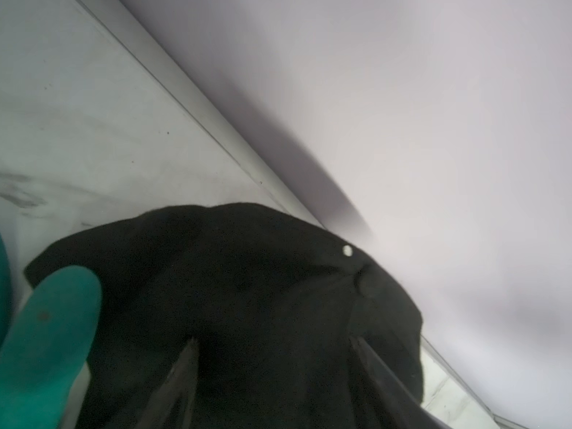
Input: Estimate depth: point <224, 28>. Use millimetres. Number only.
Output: 137
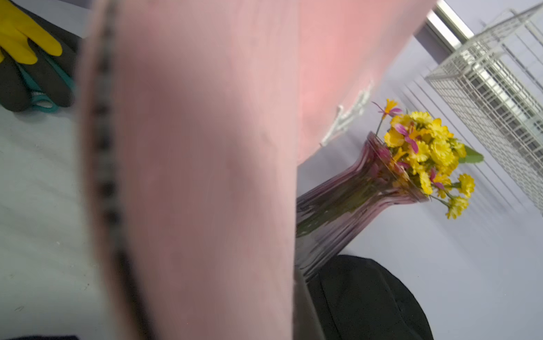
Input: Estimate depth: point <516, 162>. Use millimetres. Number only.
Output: 351
